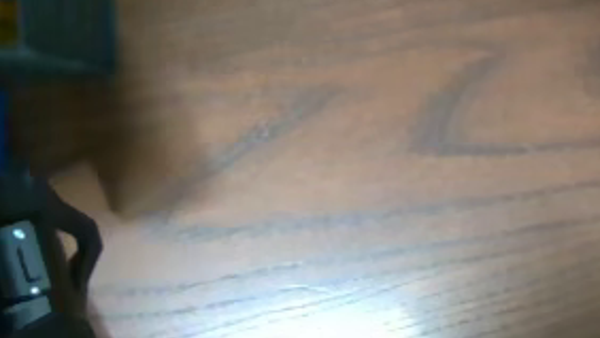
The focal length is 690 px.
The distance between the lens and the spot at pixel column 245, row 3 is 14 in.
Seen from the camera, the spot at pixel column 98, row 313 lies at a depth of 14 in.
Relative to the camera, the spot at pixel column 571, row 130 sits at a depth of 13 in.
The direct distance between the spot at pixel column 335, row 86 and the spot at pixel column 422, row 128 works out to 2 in.
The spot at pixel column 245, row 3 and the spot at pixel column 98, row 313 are 7 in apart.
